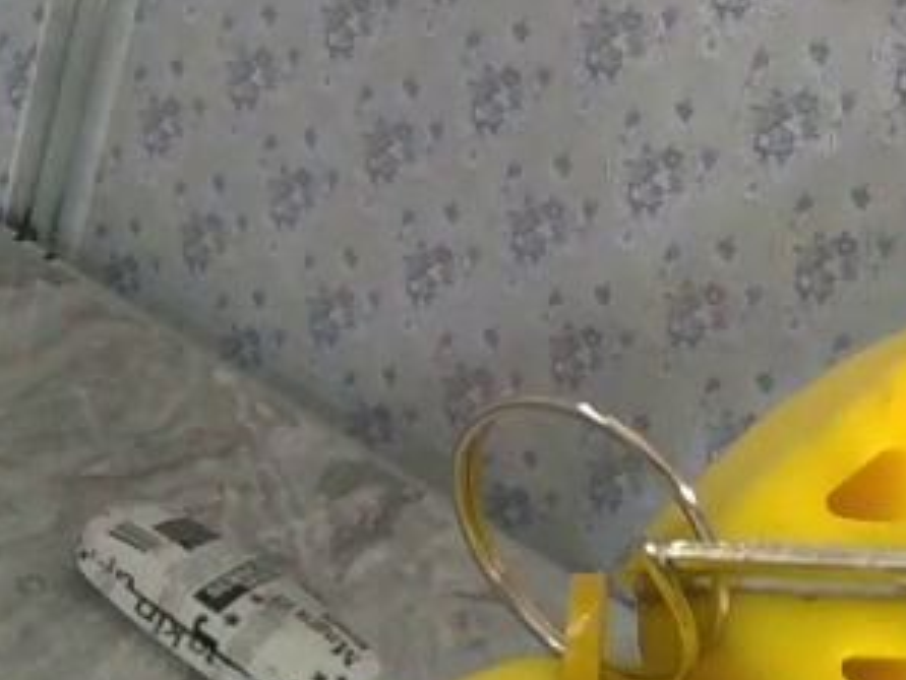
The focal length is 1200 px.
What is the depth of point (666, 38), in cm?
71.5
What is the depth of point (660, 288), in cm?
75.3
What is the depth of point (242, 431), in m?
0.74
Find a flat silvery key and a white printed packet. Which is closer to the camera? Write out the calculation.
Flat silvery key: at (809, 571), depth ≈ 7.6 cm
White printed packet: at (224, 617), depth ≈ 54.4 cm
Comparison: 7.6 < 54.4
Closer to the camera: flat silvery key
